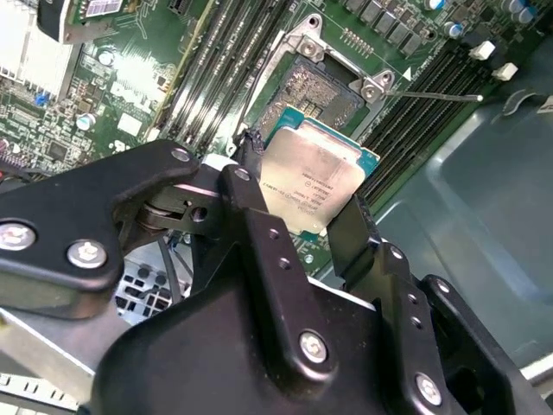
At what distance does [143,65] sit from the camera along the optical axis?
20.7cm

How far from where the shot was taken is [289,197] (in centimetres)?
15.2

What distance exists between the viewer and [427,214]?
0.725ft

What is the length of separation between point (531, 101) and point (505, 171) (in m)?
0.045

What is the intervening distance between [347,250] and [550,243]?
90mm

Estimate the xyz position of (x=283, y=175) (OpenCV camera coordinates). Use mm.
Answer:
(4, -12, 146)

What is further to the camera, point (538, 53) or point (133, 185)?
point (538, 53)

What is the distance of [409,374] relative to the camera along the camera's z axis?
0.070m

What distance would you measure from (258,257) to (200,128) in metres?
0.165

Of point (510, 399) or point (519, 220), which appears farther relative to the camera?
point (519, 220)

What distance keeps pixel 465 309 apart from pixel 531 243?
7.3 centimetres

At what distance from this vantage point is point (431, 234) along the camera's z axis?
21.0cm

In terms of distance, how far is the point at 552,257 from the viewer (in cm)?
14.4

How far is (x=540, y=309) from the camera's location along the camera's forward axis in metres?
0.137

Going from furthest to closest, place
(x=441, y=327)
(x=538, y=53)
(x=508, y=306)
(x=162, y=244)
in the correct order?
(x=162, y=244), (x=538, y=53), (x=508, y=306), (x=441, y=327)

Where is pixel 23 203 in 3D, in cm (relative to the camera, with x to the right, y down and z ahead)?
(-4.9, 0.0, 6.5)

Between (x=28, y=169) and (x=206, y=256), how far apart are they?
0.683 feet

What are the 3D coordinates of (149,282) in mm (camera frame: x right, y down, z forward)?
(-114, 71, 311)

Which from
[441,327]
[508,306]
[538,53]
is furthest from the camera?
[538,53]

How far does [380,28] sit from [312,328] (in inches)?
7.18

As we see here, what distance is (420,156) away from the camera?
0.785 feet

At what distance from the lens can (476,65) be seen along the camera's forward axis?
0.199m
